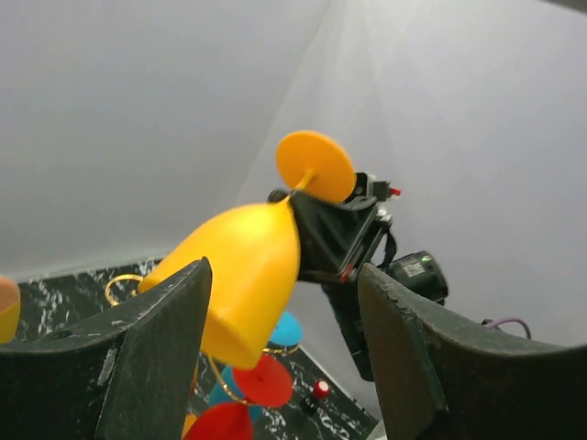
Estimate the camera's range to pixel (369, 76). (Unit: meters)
0.870 m
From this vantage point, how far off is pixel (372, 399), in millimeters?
922 mm
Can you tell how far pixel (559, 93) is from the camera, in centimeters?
64.6 cm
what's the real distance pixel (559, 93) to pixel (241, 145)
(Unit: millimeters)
759 mm
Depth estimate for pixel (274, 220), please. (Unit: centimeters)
24.1 cm
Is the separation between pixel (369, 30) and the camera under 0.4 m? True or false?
False
